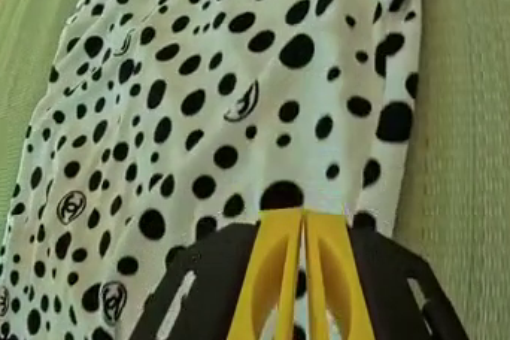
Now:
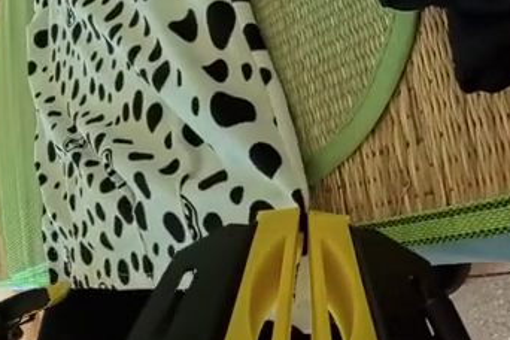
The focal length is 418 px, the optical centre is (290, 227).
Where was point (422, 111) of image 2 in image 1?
out of view
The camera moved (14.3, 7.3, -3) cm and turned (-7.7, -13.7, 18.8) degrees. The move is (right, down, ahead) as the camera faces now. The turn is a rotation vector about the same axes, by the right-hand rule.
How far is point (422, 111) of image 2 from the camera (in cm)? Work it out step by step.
In image 1: out of view, so can't triangulate
Depth by eye ≈ 16.4 cm
